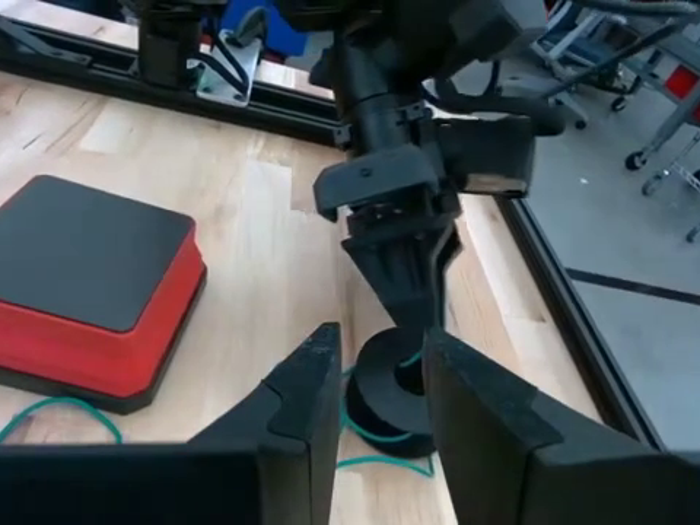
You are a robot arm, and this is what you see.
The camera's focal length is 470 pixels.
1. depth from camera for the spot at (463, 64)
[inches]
10.1 in.
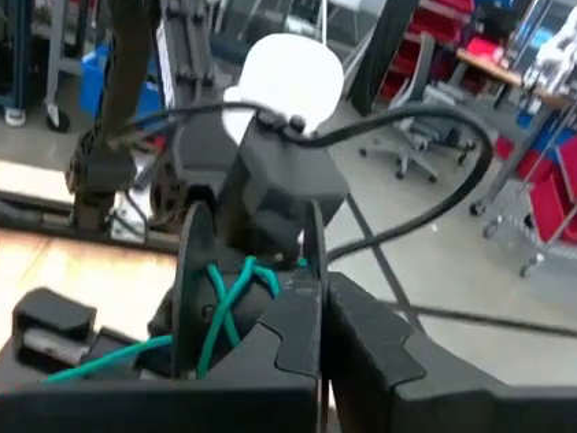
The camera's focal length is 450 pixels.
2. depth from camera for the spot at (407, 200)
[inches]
126.4 in.
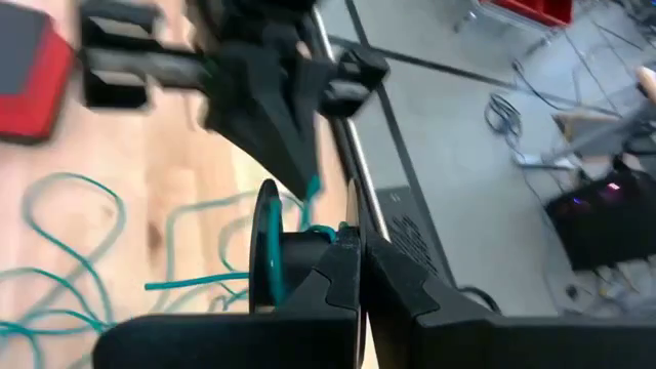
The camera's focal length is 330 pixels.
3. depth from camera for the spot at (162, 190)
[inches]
12.5 in.
